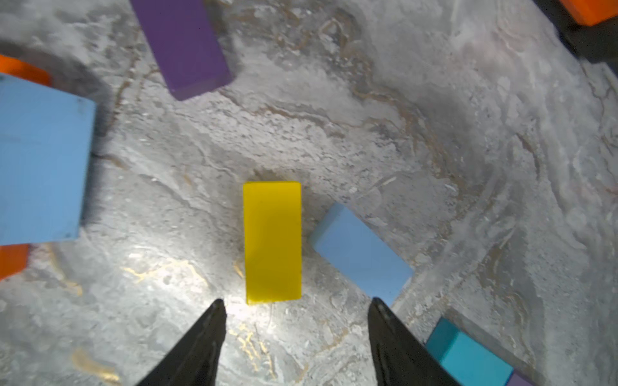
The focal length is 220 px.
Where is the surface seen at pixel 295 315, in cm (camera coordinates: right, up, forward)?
(-0.3, -7.2, 13.3)

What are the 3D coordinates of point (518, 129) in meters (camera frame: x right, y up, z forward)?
(0.166, 0.042, 0.164)

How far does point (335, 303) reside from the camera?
13.9 cm

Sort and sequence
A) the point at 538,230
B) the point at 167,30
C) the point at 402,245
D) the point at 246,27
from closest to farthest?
the point at 167,30
the point at 246,27
the point at 402,245
the point at 538,230

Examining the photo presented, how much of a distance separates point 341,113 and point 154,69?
102 mm

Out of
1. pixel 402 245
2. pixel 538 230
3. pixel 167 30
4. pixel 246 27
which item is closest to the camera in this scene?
pixel 167 30

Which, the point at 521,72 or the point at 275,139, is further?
the point at 521,72

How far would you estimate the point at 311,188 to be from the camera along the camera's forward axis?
13.1 centimetres

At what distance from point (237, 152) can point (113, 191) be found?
63mm

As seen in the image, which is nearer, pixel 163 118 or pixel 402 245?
pixel 163 118

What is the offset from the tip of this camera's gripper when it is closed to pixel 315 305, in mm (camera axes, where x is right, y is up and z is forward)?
(9, -17, 41)

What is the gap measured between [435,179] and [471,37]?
9.5 centimetres

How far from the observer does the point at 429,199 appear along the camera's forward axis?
150 mm

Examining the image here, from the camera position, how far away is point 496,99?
0.518 ft

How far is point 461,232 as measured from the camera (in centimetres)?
15.8

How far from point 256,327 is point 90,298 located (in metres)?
0.086

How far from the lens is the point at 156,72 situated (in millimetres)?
109

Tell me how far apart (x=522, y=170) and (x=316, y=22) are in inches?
7.31

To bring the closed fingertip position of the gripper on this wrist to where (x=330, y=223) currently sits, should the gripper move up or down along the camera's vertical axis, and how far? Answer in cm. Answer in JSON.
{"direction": "up", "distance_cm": 3.3}

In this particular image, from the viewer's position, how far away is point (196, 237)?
0.118 m

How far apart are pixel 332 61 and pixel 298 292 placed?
125 mm

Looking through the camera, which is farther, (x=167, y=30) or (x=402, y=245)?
(x=402, y=245)

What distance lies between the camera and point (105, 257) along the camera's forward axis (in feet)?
0.359

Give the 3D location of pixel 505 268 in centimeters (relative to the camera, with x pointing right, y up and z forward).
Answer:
(16.2, -5.8, 17.0)

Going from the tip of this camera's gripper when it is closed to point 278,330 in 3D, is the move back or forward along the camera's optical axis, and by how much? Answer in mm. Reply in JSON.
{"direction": "forward", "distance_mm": 36}

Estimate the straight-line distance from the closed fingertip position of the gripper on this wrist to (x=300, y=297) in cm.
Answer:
2.1

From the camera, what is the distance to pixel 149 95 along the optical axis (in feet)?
0.357
